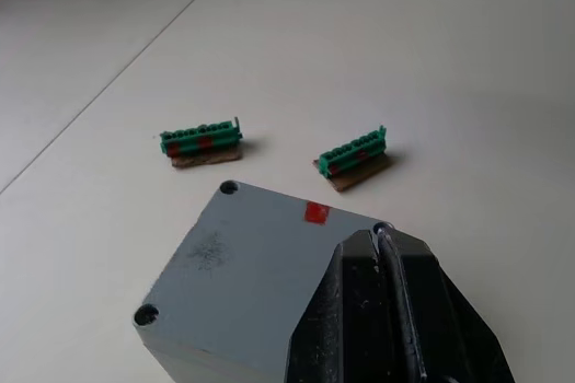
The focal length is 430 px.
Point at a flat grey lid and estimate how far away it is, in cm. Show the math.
Pixel: (245, 276)
Endpoints: (201, 360), (298, 198)
Size in pixels = √((298 − 201)² + (360 − 198)²) = 189 px
Physical size ≈ 7.1 cm
Depth = focal length × physical size ÷ size in pixels = 430 × 7.1 ÷ 189 = 16.2 cm
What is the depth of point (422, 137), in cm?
29.3
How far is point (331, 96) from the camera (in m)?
0.315
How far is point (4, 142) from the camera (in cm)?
27.0
